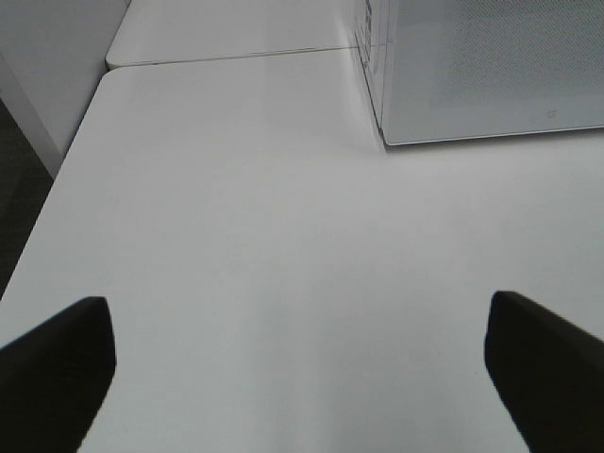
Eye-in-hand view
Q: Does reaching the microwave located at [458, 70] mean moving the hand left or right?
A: Right
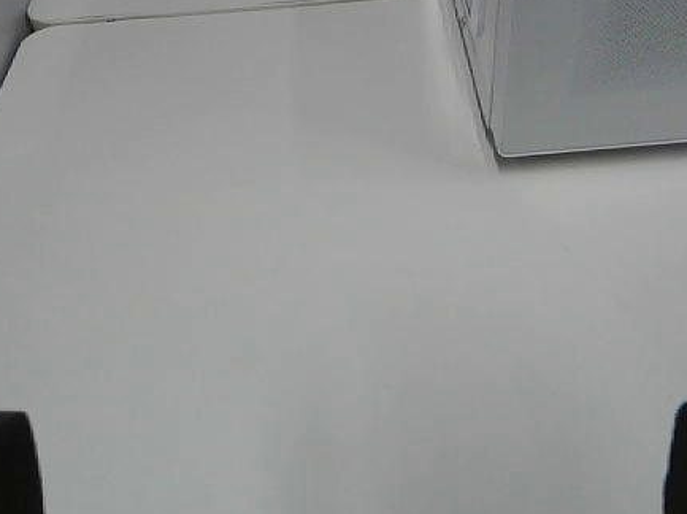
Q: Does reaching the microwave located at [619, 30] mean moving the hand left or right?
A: Right
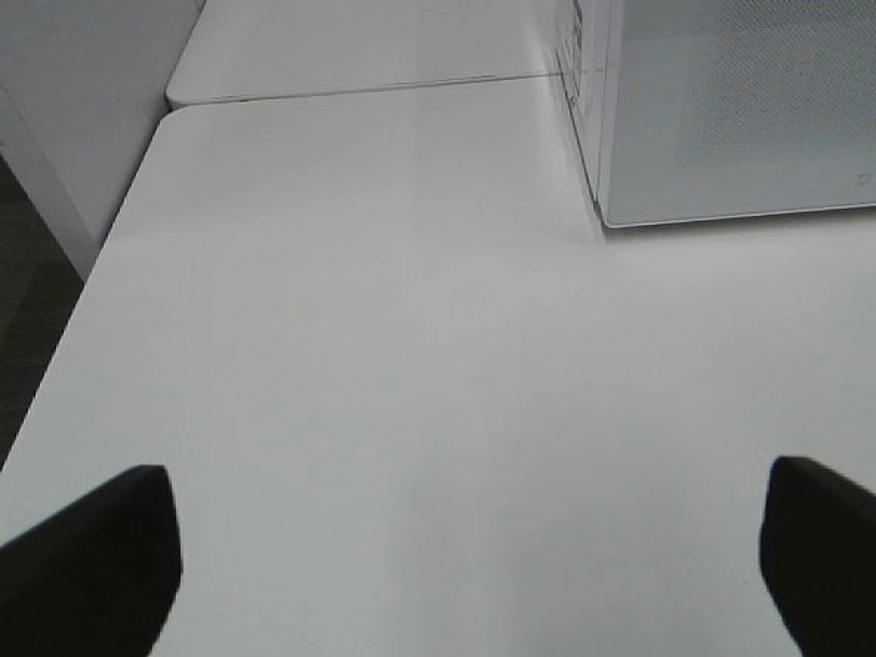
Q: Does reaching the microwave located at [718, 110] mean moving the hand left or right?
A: Right
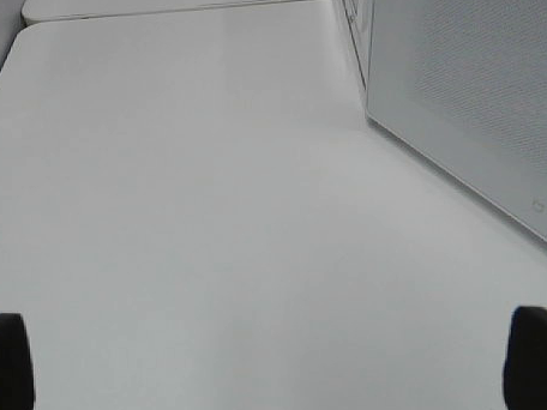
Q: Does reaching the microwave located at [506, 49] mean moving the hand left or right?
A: Right
